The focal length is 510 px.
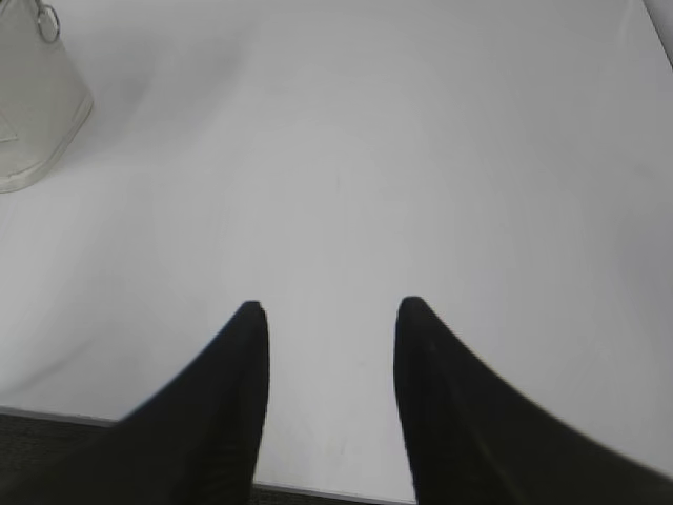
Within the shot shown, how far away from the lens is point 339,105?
48.0cm

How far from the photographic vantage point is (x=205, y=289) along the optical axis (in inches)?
14.60

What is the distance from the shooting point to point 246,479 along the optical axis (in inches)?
3.75

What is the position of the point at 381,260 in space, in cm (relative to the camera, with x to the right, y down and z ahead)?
(3.2, 2.0, 38.5)

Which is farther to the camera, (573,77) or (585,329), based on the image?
(573,77)

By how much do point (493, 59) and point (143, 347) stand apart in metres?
0.42

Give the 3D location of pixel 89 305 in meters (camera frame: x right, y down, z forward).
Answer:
(-0.174, 0.050, 0.363)

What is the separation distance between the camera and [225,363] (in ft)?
0.29

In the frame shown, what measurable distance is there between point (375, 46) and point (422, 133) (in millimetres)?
130

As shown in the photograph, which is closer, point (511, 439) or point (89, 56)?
point (511, 439)

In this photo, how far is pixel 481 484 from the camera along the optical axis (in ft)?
0.20

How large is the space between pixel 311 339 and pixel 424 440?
0.26 metres

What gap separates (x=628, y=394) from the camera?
32.7cm

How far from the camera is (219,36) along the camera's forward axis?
0.54 meters

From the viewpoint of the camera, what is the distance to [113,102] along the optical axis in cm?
48.3

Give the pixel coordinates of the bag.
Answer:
[32,105]

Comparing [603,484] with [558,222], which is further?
[558,222]

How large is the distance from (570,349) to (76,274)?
0.35 meters
